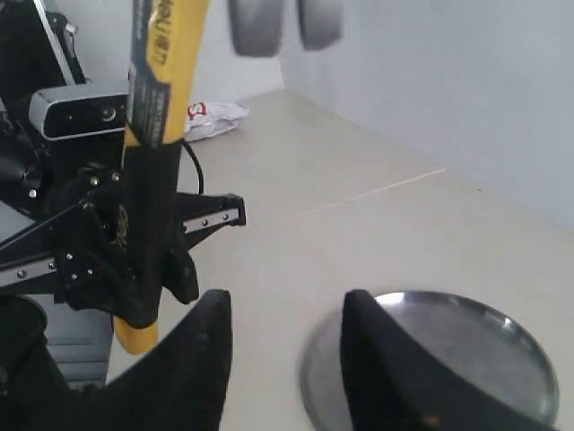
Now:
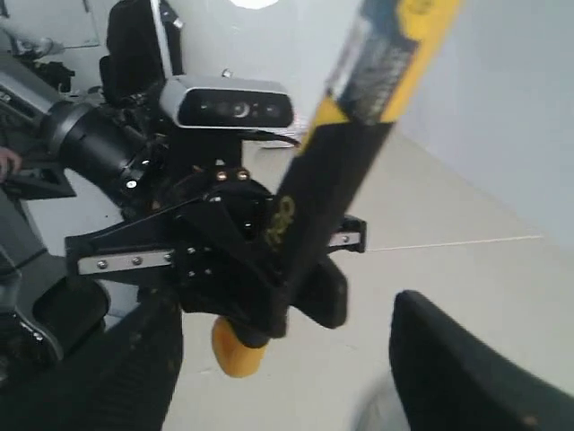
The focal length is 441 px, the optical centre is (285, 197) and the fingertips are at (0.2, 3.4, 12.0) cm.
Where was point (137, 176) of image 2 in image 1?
[36, 185]
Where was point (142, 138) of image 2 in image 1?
[32, 147]
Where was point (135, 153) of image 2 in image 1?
[30, 162]
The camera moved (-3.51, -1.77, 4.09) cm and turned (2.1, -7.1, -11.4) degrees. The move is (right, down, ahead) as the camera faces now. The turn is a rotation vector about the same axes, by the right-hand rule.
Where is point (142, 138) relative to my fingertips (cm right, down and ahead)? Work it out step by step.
Same point in image 1: (32, 147)
Lens distortion: small, but there's too little parallax to triangulate reliably
Depth by eye ≈ 34.0 cm
Right of the camera = (x − centre x) × depth ÷ focal length = (142 − 285) × 34.0 ÷ 441 = -11.0 cm
Down from the camera = (y − centre y) × depth ÷ focal length = (138 − 197) × 34.0 ÷ 441 = -4.5 cm
Offset = (right, down, depth) − fingertips = (-11.0, -4.5, 34.0) − (0.2, 3.4, 12.0) = (-11.2, -7.9, 22.0) cm
Between the fingers? no
